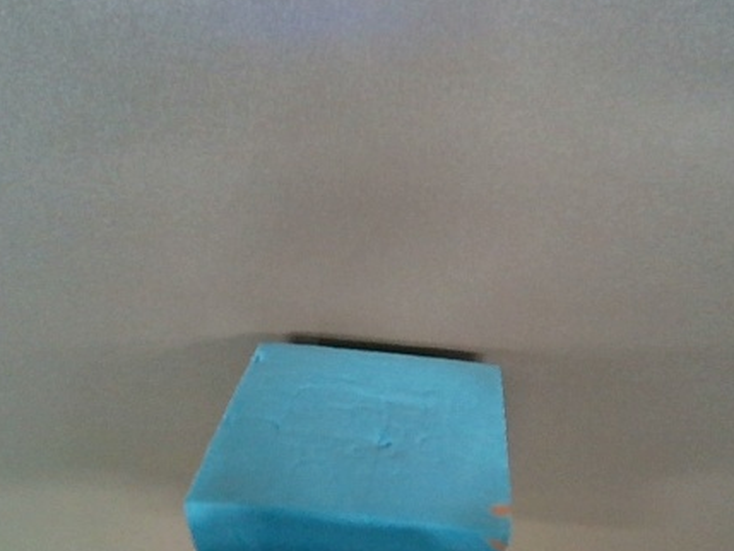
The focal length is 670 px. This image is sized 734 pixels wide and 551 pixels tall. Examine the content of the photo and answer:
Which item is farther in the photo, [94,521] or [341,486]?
[94,521]

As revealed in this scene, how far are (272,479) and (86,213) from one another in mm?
85

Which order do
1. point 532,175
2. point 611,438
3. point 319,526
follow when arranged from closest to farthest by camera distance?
point 319,526 < point 532,175 < point 611,438

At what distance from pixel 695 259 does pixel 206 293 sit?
0.121 metres

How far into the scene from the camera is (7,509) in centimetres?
22.2

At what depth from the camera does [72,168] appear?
162 mm

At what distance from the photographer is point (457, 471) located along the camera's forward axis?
12.9 centimetres

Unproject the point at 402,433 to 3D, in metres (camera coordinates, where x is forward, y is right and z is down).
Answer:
(0.138, 0.008, 0.034)

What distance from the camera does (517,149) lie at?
14.7 cm

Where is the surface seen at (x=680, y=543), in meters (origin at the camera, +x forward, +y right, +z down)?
(0.198, 0.099, 0.084)

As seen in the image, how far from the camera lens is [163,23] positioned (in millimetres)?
144

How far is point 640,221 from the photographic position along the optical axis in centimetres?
15.2

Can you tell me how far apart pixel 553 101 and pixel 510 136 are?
0.037 ft

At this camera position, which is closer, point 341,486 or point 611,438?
point 341,486

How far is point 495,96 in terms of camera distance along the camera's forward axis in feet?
0.468

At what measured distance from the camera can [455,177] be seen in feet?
0.498

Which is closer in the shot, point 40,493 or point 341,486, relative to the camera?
point 341,486

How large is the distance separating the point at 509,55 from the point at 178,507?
0.551ft

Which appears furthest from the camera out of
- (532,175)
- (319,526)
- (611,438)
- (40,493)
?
(40,493)

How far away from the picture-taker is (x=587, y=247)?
0.156 meters

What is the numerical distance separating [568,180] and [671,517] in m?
0.115

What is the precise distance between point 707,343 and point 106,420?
6.69 inches

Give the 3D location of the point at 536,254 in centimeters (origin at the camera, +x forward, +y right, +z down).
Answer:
(15.8, 4.1, -0.5)
